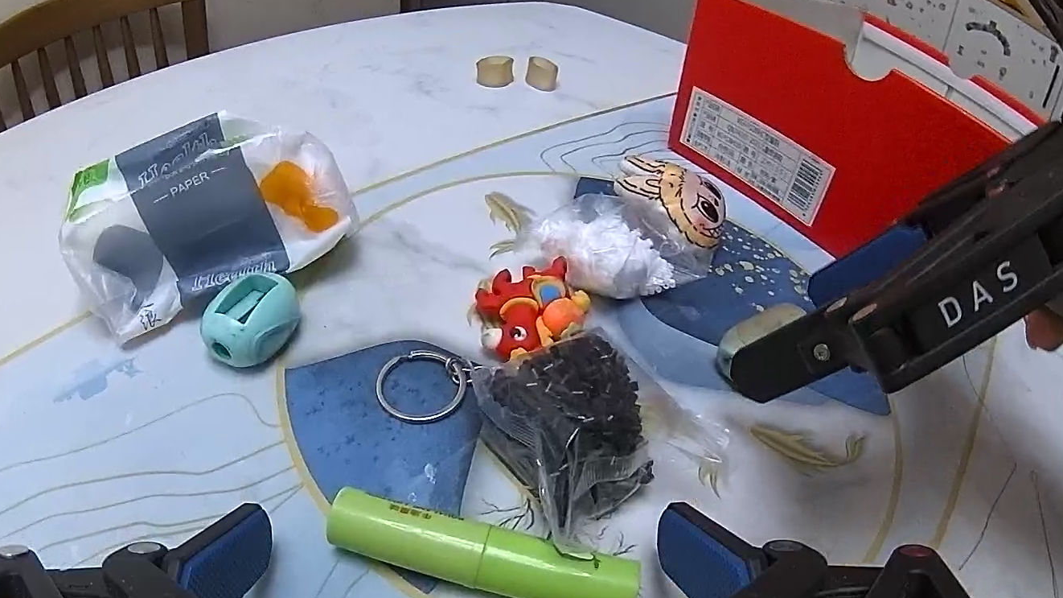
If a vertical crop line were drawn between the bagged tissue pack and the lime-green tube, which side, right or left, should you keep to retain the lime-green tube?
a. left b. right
b
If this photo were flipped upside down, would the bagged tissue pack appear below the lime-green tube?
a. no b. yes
b
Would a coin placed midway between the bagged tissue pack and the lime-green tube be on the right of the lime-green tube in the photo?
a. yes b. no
b
